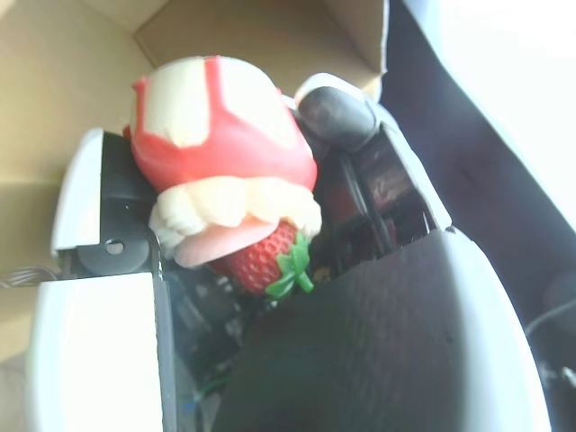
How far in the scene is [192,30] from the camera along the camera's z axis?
23.5cm

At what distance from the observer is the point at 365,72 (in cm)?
20.8

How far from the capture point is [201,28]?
0.233 metres

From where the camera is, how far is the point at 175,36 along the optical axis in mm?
238

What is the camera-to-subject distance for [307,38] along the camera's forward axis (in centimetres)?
21.6
